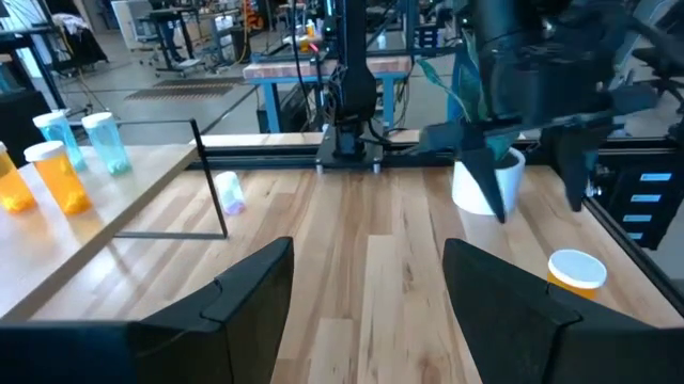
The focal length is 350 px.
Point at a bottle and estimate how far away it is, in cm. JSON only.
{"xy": [50, 122], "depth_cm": 37.2}
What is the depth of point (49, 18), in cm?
357.2
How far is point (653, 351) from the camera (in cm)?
4.4
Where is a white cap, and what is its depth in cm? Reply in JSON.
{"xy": [575, 267], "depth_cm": 32.2}
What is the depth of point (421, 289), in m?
0.400
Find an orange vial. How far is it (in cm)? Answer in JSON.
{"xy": [46, 154], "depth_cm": 28.9}
